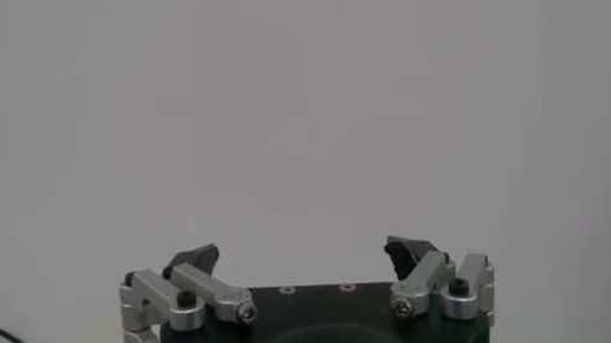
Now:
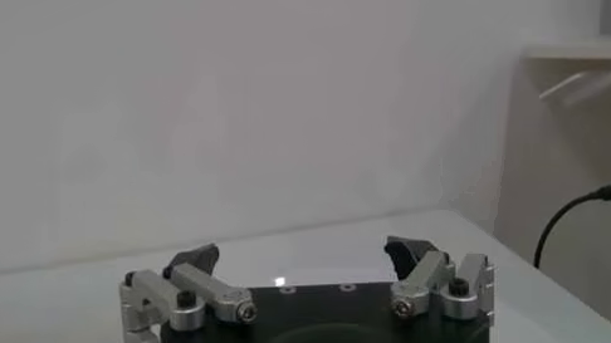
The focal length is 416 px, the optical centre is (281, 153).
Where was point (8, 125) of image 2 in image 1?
[121, 222]
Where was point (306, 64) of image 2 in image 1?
[440, 180]
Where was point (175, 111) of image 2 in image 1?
[288, 221]
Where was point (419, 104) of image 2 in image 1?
[582, 234]
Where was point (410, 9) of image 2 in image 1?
[577, 122]
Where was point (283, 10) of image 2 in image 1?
[417, 120]
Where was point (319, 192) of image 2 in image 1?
hidden
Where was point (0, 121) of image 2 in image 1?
[114, 218]
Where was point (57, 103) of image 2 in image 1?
[169, 205]
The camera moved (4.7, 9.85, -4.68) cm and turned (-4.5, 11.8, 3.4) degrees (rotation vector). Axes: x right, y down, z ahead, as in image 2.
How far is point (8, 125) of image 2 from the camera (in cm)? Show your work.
Same point in image 1: (121, 222)
Lens distortion: small
With the camera's turn undone = (121, 222) rotated by (4.5, -11.8, -3.4) degrees = (19, 207)
Disparity in y = 207 − 125 = 82 px
Pixels from centre = 207 − 153 = 54 px
Depth = (focal length × move down − pixels from centre × move ahead) ÷ disparity = (416 × 9.85 − 54 × (-4.68)) ÷ 82 = (4097.6 − (-252.72)) ÷ 82 = 4350.32 ÷ 82 = 53.1 cm
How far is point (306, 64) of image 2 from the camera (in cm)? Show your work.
Same point in image 1: (440, 180)
Lens distortion: small
With the camera's turn undone = (440, 180) rotated by (4.5, -11.8, -3.4) degrees = (348, 140)
Disparity in y = 140 − 64 = 76 px
Pixels from centre = 140 − 153 = -13 px
Depth = (focal length × move down − pixels from centre × move ahead) ÷ disparity = (416 × 9.85 − (-13) × (-4.68)) ÷ 76 = (4097.6 − 60.84) ÷ 76 = 4036.76 ÷ 76 = 53.1 cm
